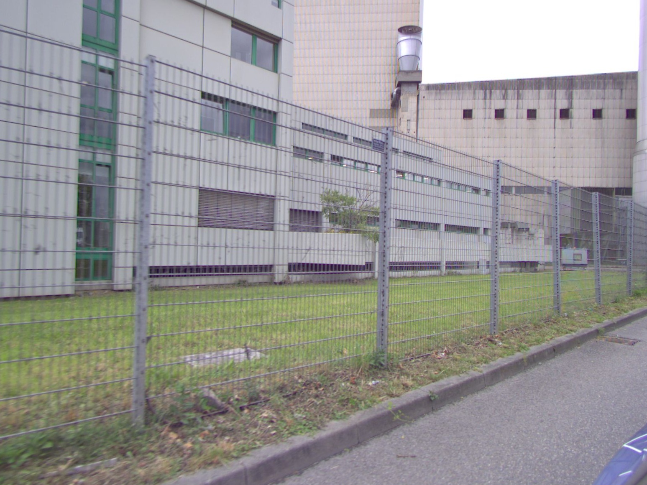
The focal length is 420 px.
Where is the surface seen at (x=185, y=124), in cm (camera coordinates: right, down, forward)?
(-95, -78, 280)

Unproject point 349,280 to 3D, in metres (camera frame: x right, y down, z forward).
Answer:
(1.42, 2.07, 23.62)

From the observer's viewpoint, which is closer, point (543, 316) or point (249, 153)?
point (543, 316)

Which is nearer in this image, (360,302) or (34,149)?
(360,302)

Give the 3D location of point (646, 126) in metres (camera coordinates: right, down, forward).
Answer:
(46.04, -15.91, 61.61)

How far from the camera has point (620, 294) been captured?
34.4ft

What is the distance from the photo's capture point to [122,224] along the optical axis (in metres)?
15.3

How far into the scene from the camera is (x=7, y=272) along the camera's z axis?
12450 millimetres

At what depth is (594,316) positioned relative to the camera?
313 inches

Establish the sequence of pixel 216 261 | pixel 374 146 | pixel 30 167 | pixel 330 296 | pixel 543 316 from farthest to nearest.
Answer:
pixel 216 261 > pixel 30 167 > pixel 330 296 > pixel 543 316 > pixel 374 146

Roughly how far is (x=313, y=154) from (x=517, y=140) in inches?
2872

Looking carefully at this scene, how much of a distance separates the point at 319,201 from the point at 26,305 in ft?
35.4

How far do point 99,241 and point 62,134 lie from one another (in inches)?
206

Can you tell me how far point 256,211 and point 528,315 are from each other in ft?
46.4

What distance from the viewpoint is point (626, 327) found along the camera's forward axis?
7871mm

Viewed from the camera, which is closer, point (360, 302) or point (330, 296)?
point (360, 302)

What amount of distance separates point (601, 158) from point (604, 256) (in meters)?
69.9

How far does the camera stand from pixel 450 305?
26.8 feet

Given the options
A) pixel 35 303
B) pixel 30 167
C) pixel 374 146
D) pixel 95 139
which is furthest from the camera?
pixel 95 139

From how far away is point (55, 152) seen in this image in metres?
13.3

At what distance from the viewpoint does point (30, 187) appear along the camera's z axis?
1281 cm

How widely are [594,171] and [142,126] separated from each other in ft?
258

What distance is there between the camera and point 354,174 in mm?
30966
